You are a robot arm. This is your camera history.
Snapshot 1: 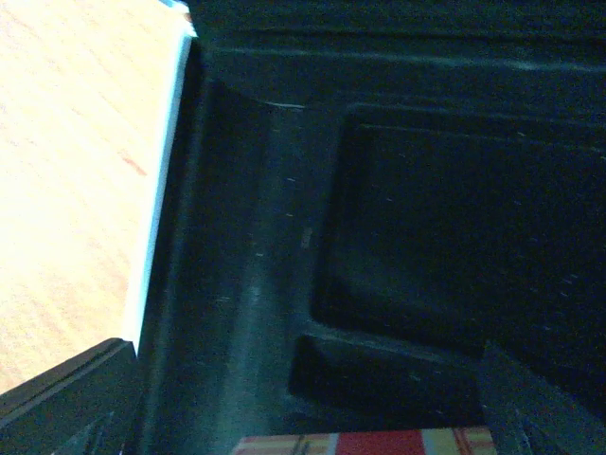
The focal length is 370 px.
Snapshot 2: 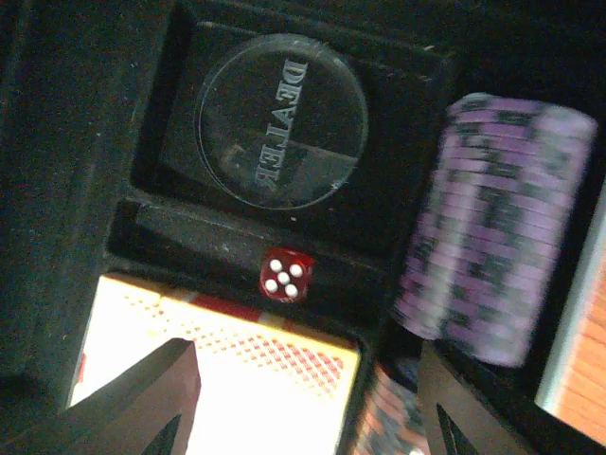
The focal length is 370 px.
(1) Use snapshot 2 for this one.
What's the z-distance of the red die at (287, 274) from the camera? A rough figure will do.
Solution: 12 cm
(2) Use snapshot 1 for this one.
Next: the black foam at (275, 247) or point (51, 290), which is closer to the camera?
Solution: the black foam at (275, 247)
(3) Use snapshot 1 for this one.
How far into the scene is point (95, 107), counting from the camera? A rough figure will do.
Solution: 17 cm
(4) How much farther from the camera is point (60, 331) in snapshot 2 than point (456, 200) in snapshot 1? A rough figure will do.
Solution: 3 cm
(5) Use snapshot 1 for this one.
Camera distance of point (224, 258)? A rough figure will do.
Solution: 13 cm
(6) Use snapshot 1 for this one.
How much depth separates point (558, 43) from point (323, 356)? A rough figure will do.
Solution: 4 cm
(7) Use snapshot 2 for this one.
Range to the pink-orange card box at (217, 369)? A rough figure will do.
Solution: 12 cm
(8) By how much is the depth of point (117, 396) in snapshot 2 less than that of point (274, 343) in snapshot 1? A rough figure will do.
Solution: 7 cm
